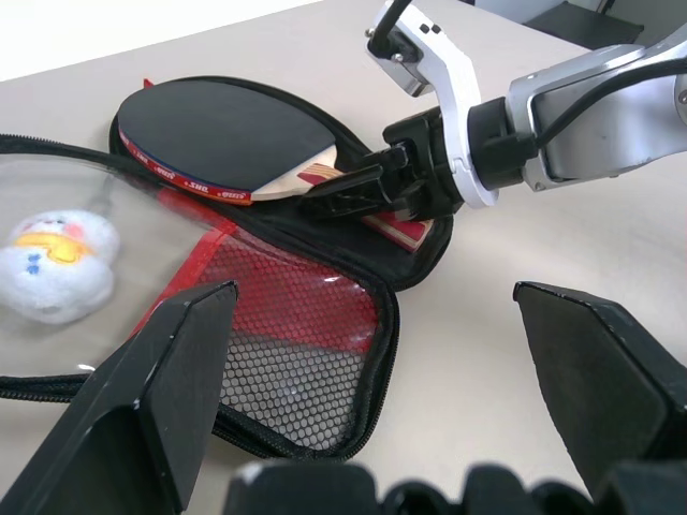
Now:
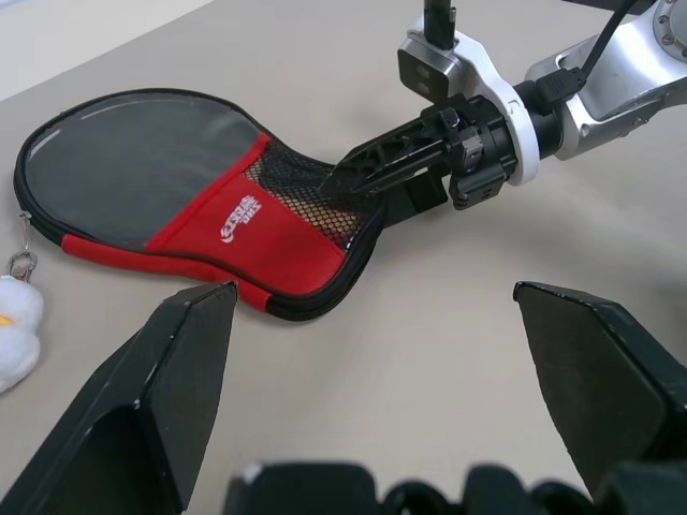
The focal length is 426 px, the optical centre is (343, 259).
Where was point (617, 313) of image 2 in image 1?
on the gripper
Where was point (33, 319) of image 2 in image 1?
[111, 255]
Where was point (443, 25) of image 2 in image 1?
moved
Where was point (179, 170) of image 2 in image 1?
[257, 148]
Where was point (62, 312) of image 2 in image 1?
[133, 258]
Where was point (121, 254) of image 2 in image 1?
[198, 214]
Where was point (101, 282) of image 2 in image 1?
[173, 237]
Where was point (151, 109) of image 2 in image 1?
[235, 91]
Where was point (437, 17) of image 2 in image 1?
moved
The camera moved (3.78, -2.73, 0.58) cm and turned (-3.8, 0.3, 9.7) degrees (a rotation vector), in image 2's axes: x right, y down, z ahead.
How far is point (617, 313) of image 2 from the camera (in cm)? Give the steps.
In image 1: it moves with the camera, so can't triangulate
Depth by eye ≈ 7.4 cm
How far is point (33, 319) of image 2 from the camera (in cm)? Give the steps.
In image 1: (111, 255)
Lens distortion: small
With the camera's turn undone = (111, 255) rotated by (3.8, -0.3, -9.7) degrees = (108, 266)
Parallax in x = 108 − 33 = 75 px
Pixels from centre = 108 − 343 = -235 px
Depth = (focal length × move right − pixels from centre × move ahead) / parallax = (426 × 3.78 − (-235) × 0.58) / 75 = (1610.28 − (-136.3)) / 75 = 1746.58 / 75 = 23.3 cm
